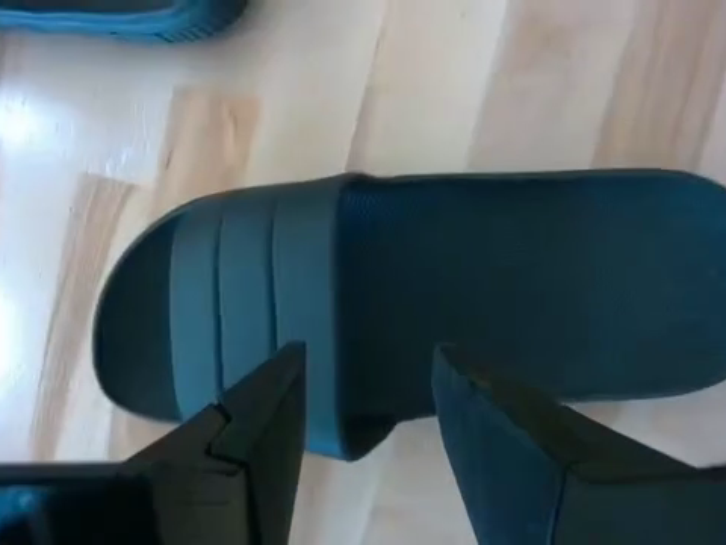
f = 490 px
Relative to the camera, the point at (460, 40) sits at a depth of 19.4 centimeters.
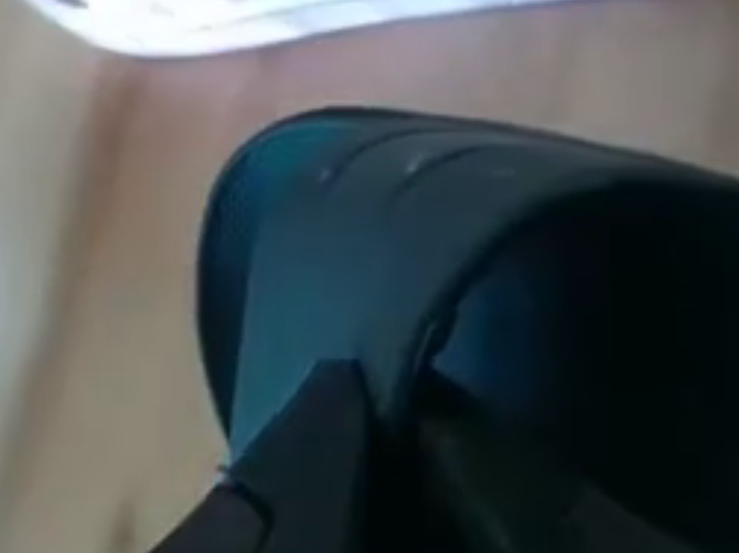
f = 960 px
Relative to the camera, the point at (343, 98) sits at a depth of 25.6 centimeters.
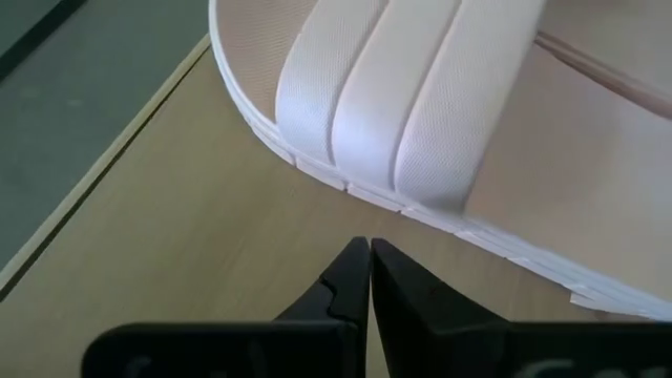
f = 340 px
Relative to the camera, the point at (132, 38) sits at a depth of 130.3 centimeters.
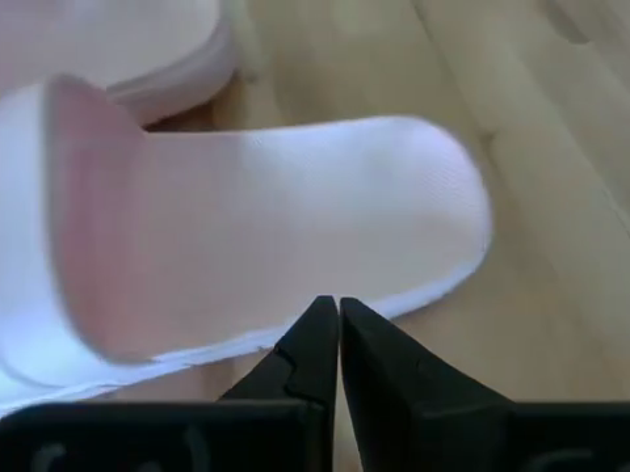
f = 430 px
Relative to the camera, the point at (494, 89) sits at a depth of 21.9 centimeters.
